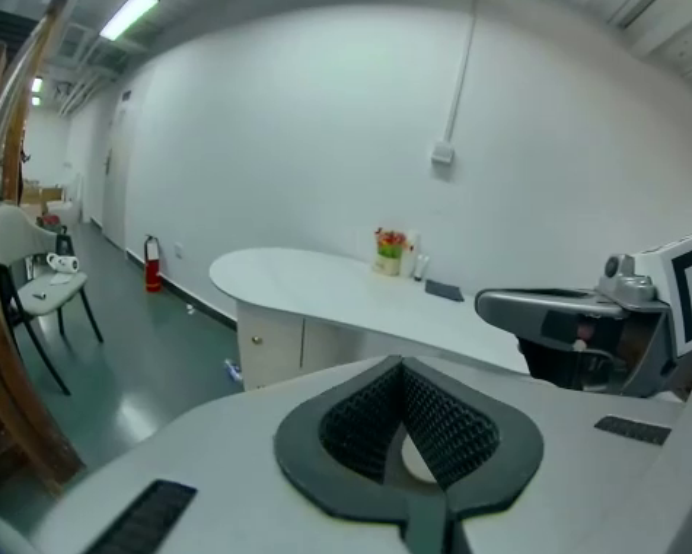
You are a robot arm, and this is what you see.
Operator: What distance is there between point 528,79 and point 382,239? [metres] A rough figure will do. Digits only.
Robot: 1.06
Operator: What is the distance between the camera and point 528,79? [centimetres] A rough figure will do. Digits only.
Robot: 54
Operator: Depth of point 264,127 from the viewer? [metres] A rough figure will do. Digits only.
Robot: 1.09
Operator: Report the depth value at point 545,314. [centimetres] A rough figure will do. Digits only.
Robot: 11
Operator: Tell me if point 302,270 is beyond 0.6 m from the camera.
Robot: Yes
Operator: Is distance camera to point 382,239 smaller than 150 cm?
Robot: Yes
